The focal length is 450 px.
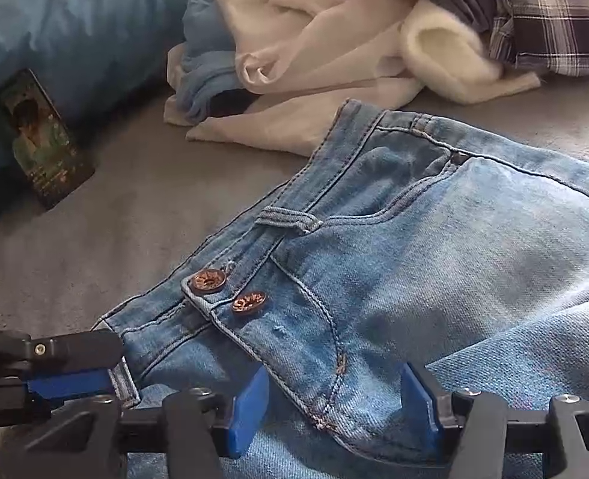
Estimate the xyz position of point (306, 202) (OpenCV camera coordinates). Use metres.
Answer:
(0.008, -0.023, 0.283)

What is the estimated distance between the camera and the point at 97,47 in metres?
0.480

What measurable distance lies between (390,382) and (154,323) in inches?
5.54

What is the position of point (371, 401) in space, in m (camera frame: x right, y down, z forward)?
(0.031, 0.067, 0.177)

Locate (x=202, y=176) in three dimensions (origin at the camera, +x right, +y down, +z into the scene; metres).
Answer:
(-0.079, -0.054, 0.379)

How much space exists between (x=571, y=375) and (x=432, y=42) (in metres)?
0.282

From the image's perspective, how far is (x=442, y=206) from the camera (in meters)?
0.227

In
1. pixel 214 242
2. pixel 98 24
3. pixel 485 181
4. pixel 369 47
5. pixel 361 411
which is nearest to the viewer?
pixel 361 411

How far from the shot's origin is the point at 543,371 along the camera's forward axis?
13.2 centimetres

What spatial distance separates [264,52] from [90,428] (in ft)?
1.153

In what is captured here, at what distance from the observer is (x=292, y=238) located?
0.832 feet

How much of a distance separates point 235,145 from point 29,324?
0.782 ft

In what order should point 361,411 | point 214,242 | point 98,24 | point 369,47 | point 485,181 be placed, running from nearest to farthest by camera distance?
point 361,411
point 485,181
point 214,242
point 369,47
point 98,24

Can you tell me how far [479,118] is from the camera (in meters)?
0.319

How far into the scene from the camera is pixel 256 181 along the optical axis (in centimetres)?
34.6

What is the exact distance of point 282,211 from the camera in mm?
274

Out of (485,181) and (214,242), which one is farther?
(214,242)

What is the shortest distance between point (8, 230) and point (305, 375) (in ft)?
1.490

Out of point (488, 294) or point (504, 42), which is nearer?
point (488, 294)

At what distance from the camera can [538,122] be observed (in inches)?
11.58

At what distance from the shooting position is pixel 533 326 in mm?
143

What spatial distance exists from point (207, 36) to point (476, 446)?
0.463 m
